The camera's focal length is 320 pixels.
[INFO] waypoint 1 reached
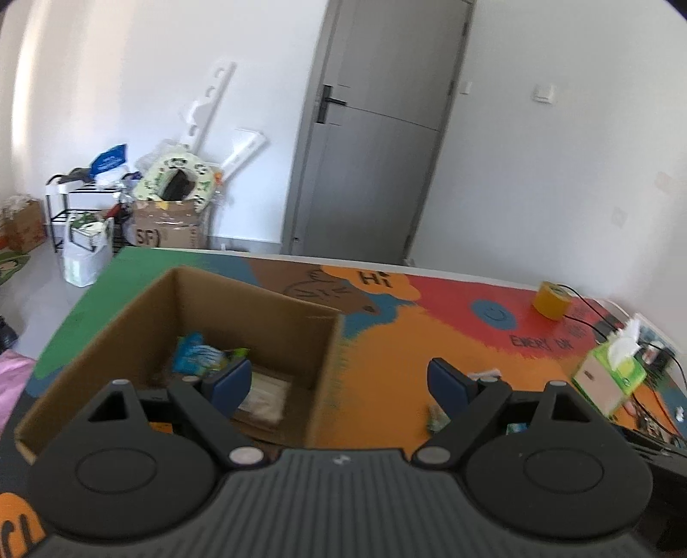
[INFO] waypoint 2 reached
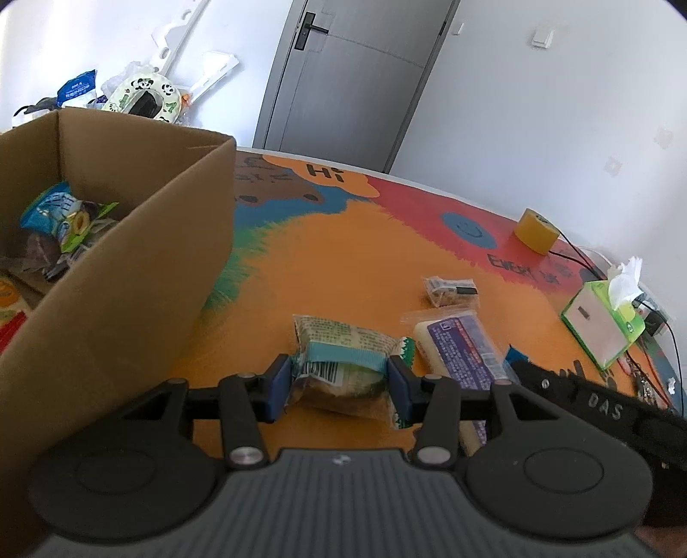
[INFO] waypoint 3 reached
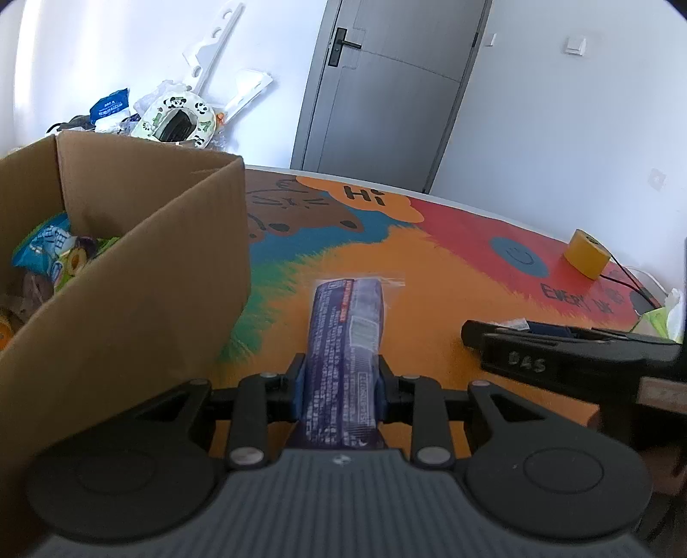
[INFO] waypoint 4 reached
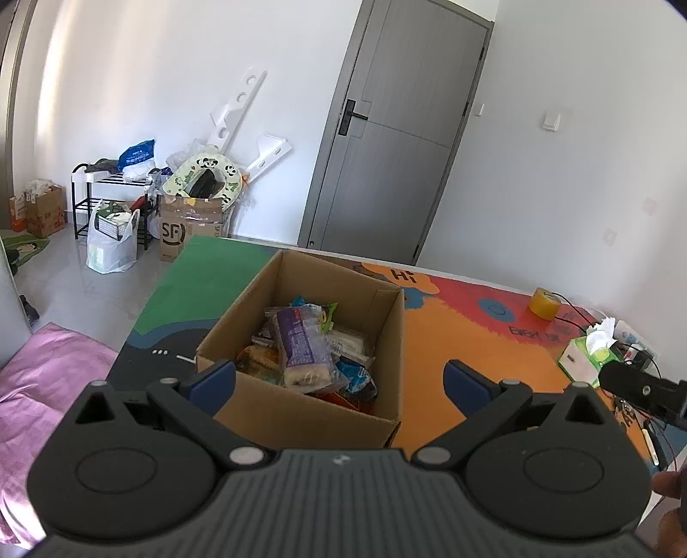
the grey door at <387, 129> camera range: 70 inches
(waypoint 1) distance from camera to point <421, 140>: 69 inches
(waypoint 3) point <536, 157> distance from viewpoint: 38 inches
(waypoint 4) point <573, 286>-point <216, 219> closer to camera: point <573, 286>
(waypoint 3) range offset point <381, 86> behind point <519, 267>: 44 inches
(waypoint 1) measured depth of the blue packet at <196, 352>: 9 inches
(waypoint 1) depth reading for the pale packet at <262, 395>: 9 inches
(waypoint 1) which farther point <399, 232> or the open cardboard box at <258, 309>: point <399, 232>
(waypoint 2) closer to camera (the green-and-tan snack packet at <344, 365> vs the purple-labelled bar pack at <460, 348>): the green-and-tan snack packet
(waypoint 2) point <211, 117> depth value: 58 inches
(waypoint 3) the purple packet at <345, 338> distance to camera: 5 inches
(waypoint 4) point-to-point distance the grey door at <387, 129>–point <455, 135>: 19 inches
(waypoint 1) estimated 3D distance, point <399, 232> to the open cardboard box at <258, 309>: 75 inches
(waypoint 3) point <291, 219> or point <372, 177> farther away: point <372, 177>
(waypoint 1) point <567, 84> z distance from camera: 31 inches
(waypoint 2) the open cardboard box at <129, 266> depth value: 3 inches
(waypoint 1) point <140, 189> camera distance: 51 inches
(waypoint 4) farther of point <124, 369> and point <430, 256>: point <430, 256>
